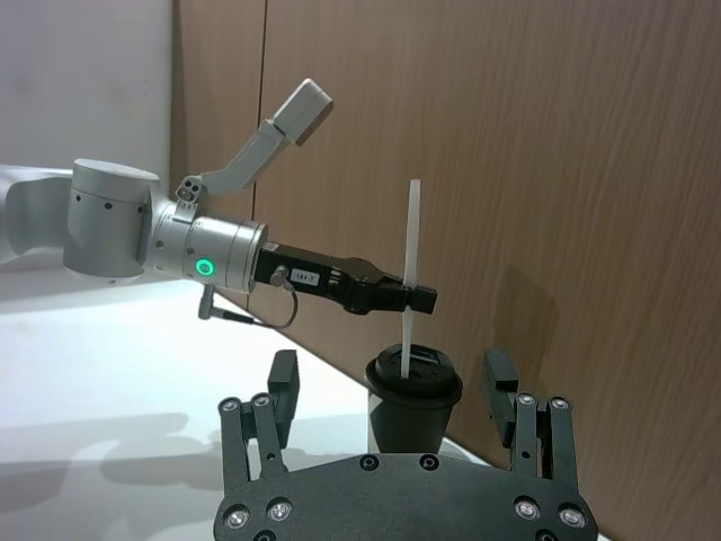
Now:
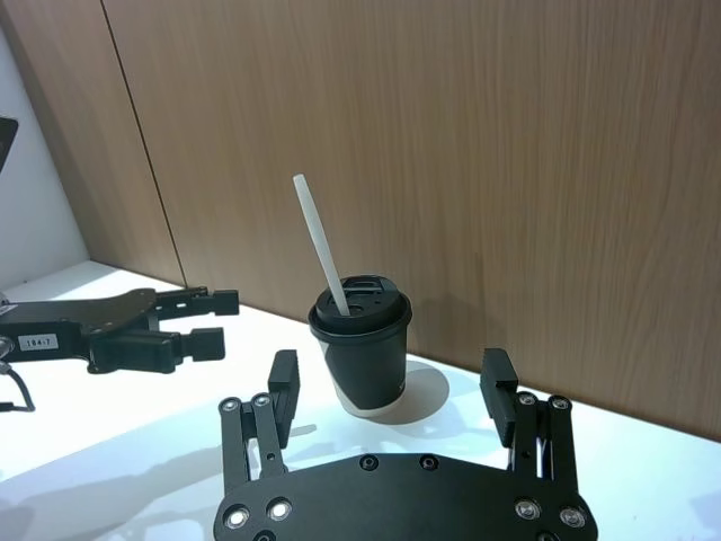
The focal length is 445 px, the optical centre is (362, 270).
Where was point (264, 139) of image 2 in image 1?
[366, 200]
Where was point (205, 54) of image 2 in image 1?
[337, 119]
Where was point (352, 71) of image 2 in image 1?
[464, 166]
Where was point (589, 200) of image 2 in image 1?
[661, 336]
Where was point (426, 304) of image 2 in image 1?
[473, 391]
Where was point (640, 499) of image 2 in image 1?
out of view
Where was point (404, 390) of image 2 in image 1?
hidden
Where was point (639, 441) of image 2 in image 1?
out of view
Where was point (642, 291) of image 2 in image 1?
[698, 440]
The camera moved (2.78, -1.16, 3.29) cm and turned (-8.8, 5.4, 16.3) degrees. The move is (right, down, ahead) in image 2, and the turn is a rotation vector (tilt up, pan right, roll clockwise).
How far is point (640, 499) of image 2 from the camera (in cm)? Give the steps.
Same point in image 1: out of view, so can't triangulate
Depth by eye ~ 29.6 cm
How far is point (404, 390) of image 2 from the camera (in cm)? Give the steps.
Same point in image 1: hidden, so can't triangulate
Depth by eye ~ 42.7 cm
